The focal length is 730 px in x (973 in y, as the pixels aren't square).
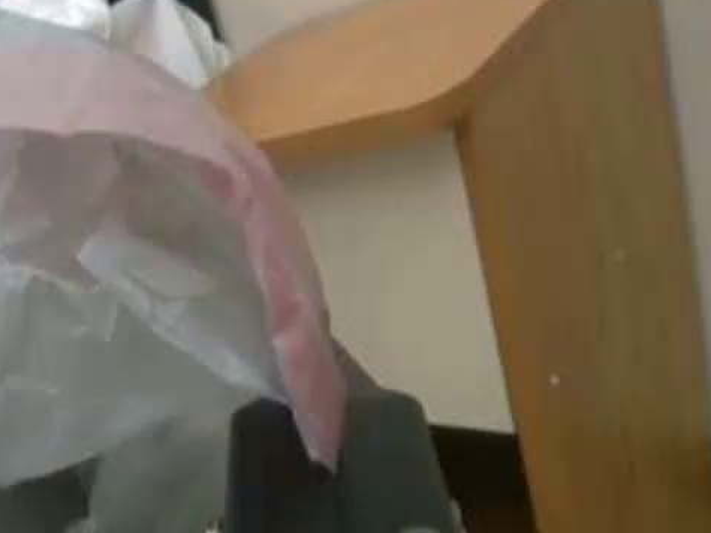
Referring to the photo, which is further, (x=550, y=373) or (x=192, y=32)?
(x=192, y=32)

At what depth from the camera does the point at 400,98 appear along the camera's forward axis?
0.397 m

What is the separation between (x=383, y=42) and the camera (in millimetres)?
550

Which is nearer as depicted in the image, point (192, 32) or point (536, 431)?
point (536, 431)

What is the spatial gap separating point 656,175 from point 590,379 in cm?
18.3

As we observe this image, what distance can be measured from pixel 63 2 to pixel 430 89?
0.487 metres

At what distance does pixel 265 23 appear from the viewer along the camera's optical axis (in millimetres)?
855

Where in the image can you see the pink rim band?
(36, 87)

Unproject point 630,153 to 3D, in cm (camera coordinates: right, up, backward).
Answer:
(20.1, 6.2, -57.1)

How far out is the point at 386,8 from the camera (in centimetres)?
68.6

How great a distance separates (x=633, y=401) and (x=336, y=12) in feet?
1.387

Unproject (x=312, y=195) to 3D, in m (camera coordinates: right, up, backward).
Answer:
(-0.028, 0.033, -0.453)

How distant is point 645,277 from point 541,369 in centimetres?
19.6

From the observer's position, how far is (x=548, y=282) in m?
0.450

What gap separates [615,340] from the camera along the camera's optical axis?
1.759 ft

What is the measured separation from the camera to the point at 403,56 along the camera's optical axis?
482mm

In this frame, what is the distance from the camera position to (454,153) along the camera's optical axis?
0.391 meters
